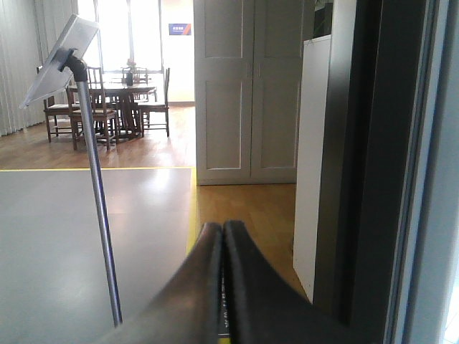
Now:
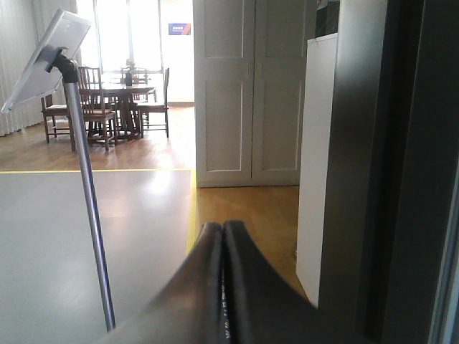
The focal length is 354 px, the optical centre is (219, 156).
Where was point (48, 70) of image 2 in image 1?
[60, 70]
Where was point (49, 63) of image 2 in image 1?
[62, 63]
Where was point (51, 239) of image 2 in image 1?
[55, 234]
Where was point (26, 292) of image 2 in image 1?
[32, 284]
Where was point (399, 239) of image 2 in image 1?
[368, 210]
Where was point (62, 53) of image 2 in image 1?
[73, 54]
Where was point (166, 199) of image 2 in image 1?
[167, 196]
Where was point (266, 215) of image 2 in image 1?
[264, 212]
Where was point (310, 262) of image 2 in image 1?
[306, 255]
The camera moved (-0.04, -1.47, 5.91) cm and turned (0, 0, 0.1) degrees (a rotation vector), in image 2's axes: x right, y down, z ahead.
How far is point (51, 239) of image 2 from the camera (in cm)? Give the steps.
In image 1: (55, 234)
Lens distortion: small
Corrected for the turn = (55, 234) rotated by (0, 0, -0.1) degrees = (55, 234)
Shift in y = 234 - 239 = -5 px, too small to triangulate
Depth ≈ 225.1 cm
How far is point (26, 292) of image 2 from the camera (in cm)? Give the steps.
In image 1: (32, 284)
Lens distortion: small
Corrected for the turn = (32, 284) rotated by (0, 0, -0.1) degrees = (32, 284)
Shift in y = 284 - 292 = -8 px, too small to triangulate
Depth ≈ 172.0 cm
